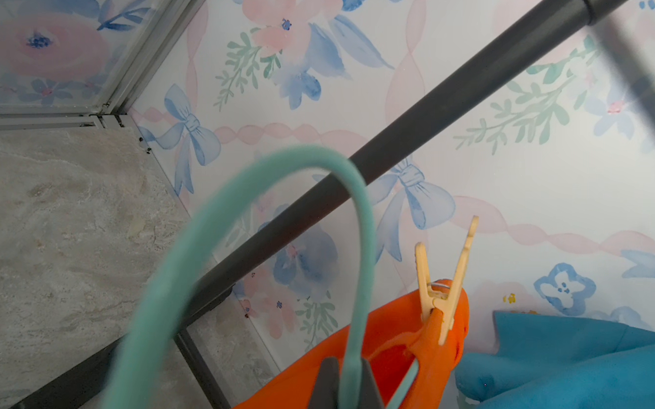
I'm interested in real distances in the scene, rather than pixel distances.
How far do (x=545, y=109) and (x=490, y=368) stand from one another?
0.279 metres

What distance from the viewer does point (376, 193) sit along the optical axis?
470 mm

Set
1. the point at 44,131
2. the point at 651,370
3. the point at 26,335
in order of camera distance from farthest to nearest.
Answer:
the point at 44,131
the point at 26,335
the point at 651,370

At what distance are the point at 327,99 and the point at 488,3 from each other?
0.745ft

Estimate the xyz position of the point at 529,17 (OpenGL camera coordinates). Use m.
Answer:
(0.099, 0.086, -0.151)

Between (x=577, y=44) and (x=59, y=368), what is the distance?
2.149 feet

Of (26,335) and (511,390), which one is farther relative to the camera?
(26,335)

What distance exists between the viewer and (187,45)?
0.540 metres

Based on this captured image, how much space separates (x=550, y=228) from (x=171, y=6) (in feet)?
1.981

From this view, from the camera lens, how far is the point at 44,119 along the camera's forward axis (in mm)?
514

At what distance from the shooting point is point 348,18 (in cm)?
42.4

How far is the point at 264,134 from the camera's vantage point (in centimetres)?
52.4

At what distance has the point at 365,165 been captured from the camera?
20.8cm

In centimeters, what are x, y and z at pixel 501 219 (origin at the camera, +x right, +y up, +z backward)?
(22.2, -1.7, -40.8)

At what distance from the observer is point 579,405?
29.6 centimetres

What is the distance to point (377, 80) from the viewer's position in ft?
1.409

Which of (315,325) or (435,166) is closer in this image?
(435,166)
